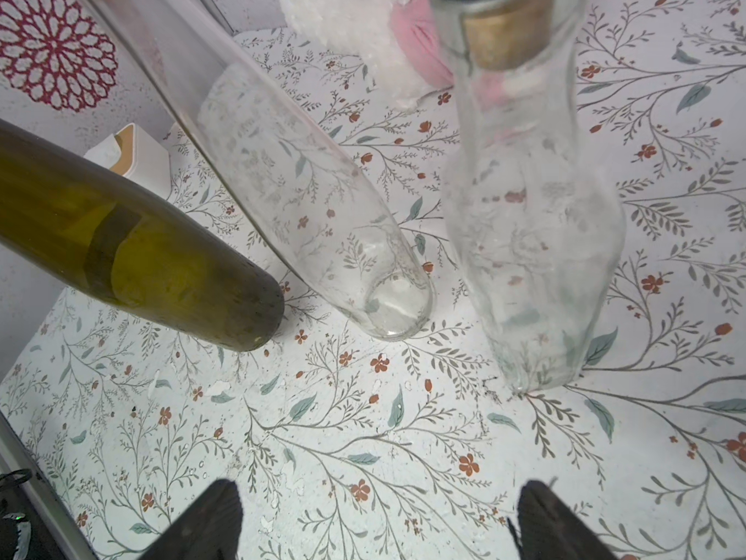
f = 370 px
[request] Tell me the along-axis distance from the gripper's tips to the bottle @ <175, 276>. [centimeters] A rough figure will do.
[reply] 16 cm
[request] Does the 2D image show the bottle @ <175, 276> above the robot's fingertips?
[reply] Yes
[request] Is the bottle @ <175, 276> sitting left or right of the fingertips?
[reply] Left
